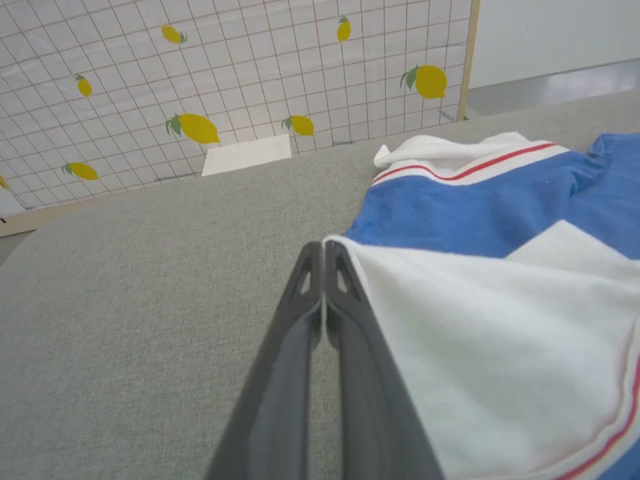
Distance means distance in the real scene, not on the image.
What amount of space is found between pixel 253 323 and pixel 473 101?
112.4 centimetres

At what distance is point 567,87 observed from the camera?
106.2cm

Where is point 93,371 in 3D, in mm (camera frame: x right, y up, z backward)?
(-147, -85, -205)

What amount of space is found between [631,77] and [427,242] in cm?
141.5

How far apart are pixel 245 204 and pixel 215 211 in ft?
0.095

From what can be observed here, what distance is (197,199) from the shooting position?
32.8 centimetres

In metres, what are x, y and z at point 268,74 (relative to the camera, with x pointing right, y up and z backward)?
(-0.121, 0.385, -0.735)

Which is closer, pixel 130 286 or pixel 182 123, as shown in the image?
pixel 130 286

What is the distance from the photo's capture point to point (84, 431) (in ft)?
0.588

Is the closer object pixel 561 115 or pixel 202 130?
pixel 561 115

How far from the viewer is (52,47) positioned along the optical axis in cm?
62.5

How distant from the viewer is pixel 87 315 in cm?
23.9

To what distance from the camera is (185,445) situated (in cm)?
16.8

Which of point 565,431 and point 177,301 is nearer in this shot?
point 565,431

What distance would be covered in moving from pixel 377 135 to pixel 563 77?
69.2 cm

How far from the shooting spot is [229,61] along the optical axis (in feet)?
2.304

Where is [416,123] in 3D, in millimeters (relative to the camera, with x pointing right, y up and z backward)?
(258, 317, -875)

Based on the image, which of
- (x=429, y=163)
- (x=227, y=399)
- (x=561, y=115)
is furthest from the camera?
(x=561, y=115)

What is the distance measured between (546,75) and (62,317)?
1348mm

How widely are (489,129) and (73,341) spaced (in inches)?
16.45

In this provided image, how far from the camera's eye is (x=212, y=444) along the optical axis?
0.167 meters

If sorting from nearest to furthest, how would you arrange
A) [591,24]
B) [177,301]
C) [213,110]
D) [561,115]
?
[177,301], [561,115], [213,110], [591,24]

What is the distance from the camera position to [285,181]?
325 mm
